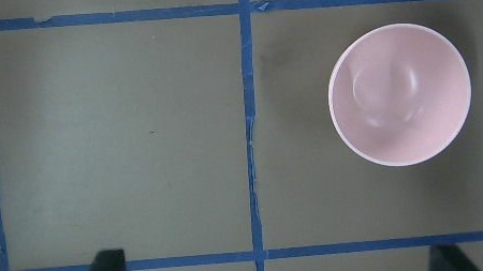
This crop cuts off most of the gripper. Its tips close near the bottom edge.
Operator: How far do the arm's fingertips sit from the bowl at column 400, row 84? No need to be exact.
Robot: About 0.33 meters.
